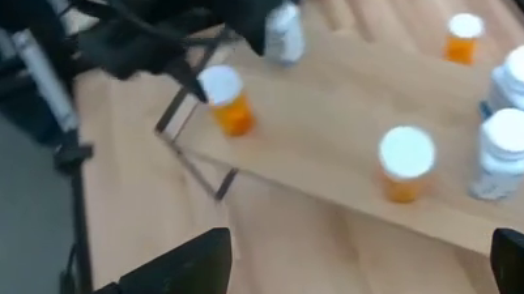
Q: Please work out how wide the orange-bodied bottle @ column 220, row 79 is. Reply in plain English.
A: The orange-bodied bottle @ column 220, row 79: about 3.4 cm.
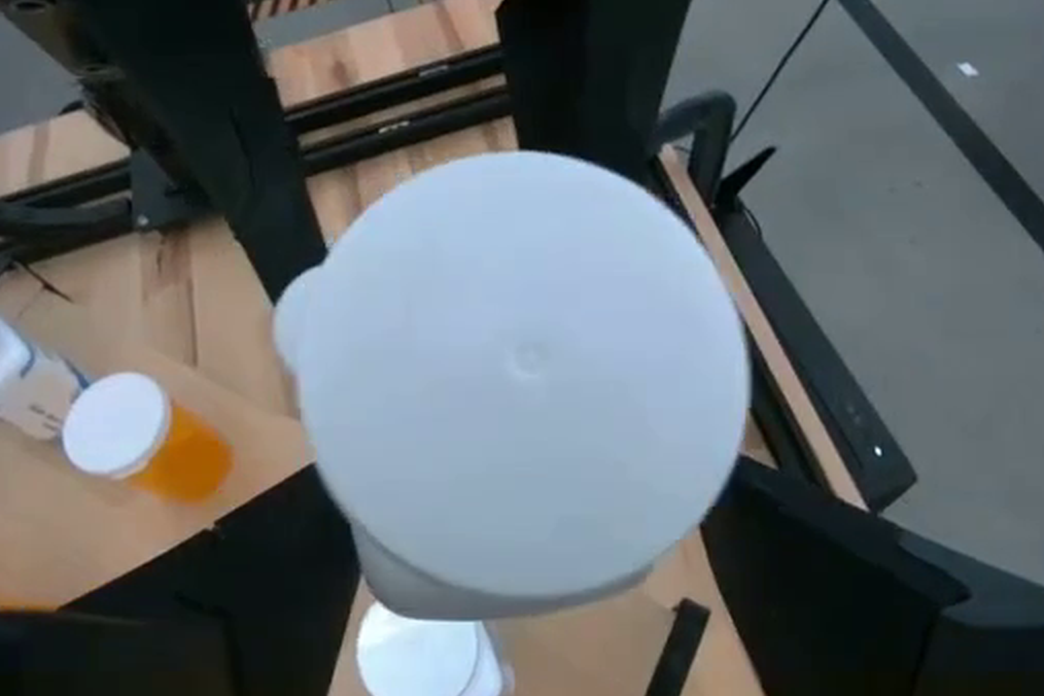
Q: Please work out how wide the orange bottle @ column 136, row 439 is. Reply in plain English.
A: The orange bottle @ column 136, row 439: about 4.3 cm.
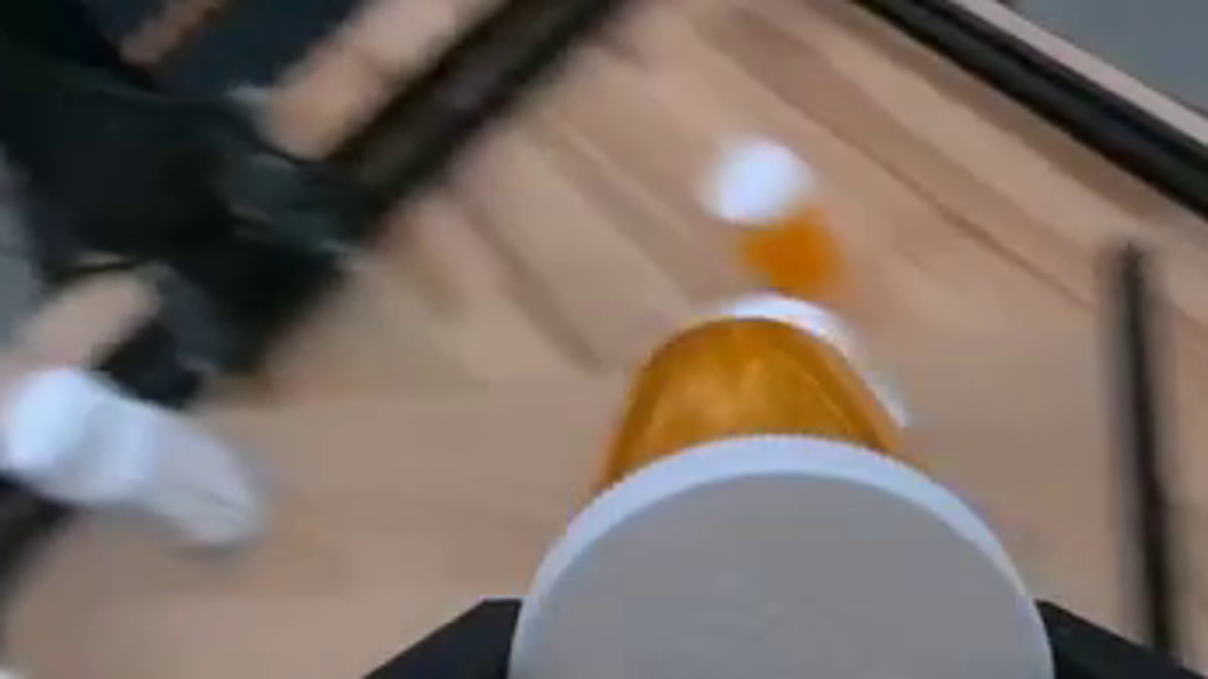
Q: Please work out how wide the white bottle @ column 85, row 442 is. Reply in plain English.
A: The white bottle @ column 85, row 442: about 3.7 cm.
